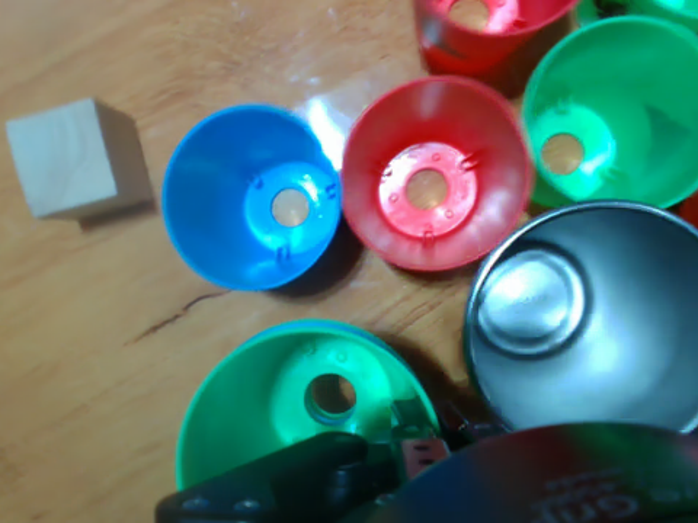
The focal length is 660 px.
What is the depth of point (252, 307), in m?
0.37
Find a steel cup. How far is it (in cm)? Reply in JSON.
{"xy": [602, 320], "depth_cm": 33.0}
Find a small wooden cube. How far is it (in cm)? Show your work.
Position in the image: (64, 157)
Endpoints: (19, 180), (140, 146)
Span in pixels = sqrt((140 - 19)^2 + (180 - 146)^2) = 126 px
Actual span ≈ 6.5 cm
Depth = focal length * actual span / span in pixels = 660 * 6.5 / 126 = 34.0 cm
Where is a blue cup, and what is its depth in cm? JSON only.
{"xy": [250, 196], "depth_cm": 36.4}
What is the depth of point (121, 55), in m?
0.37
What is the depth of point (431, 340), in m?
0.36
